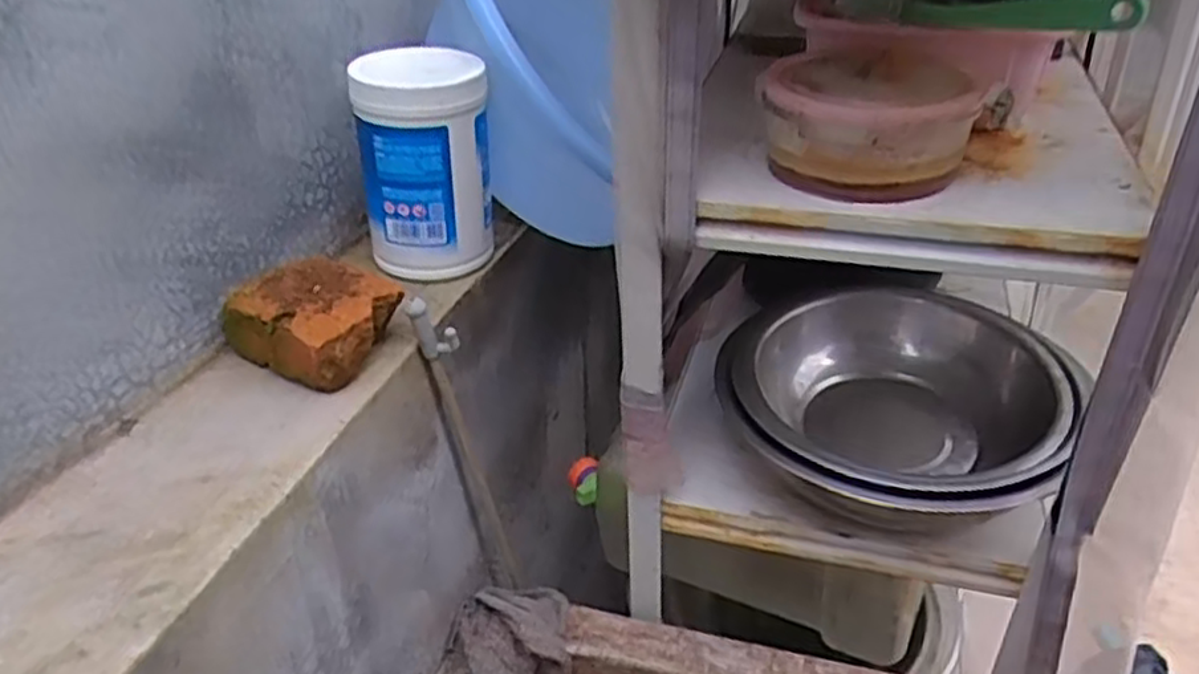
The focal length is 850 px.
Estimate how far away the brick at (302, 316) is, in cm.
59.8
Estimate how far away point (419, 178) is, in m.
0.632
